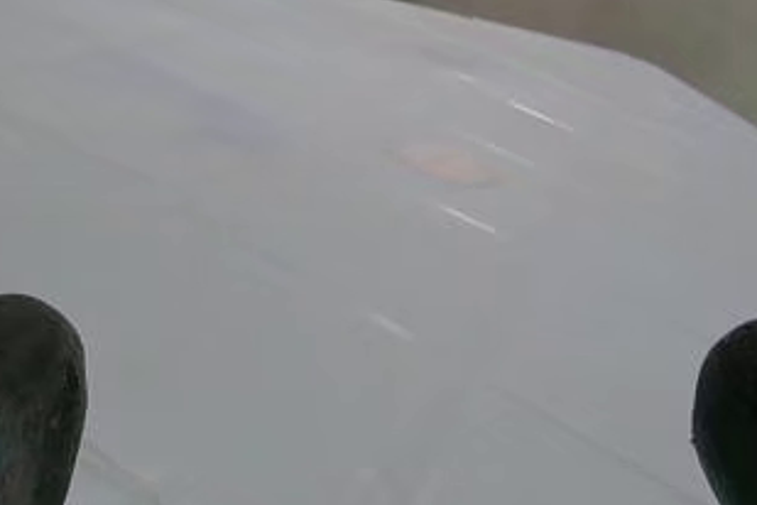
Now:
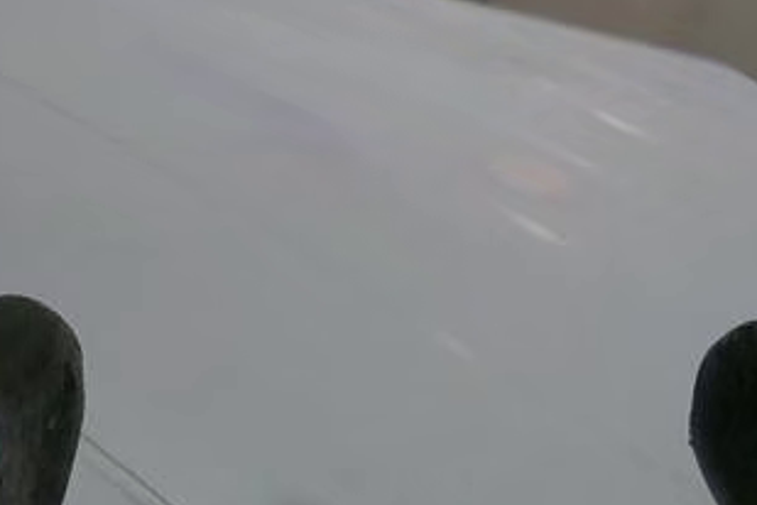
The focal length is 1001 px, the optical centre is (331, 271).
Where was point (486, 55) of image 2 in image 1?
[406, 50]
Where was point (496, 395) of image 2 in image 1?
[402, 358]
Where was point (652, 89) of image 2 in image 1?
[568, 81]
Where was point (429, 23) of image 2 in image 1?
[352, 21]
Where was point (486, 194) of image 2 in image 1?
[400, 180]
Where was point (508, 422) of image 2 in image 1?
[412, 381]
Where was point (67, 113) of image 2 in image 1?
out of view
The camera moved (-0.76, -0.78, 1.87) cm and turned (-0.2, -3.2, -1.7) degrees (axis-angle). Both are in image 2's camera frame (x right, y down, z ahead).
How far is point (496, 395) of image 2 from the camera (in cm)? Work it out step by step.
Same point in image 1: (402, 358)
Lens distortion: small
Corrected for the turn = (402, 358) rotated by (0.2, 3.2, 1.7) degrees = (456, 358)
Parallax in x = 456 - 496 = -40 px
Pixels from centre = 456 - 331 = 125 px
Depth = (focal length * move right - pixels from centre * move ahead) / parallax = (1001 * (-0.76) - 125 * 1.87) / (-40) = (-760.76 - 233.75) / (-40) = -994.51 / (-40) = 24.9 cm
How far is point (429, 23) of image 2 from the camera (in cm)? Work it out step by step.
Same point in image 1: (352, 21)
Lens distortion: small
Corrected for the turn = (352, 21) rotated by (0.2, 3.2, 1.7) degrees = (416, 18)
Parallax in x = 416 - 429 = -13 px
Pixels from centre = 416 - 331 = 85 px
Depth = (focal length * move right - pixels from centre * move ahead) / parallax = (1001 * (-0.76) - 85 * 1.87) / (-13) = (-760.76 - 158.95) / (-13) = -919.71 / (-13) = 70.7 cm
